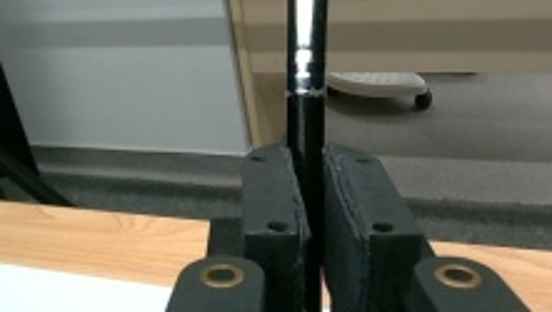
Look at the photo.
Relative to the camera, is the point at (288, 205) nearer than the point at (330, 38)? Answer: yep
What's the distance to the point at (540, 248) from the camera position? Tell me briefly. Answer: It's 1.25 m away.
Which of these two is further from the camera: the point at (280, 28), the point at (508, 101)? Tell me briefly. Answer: The more distant is the point at (508, 101).
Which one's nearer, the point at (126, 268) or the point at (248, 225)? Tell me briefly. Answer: The point at (248, 225) sits closer.
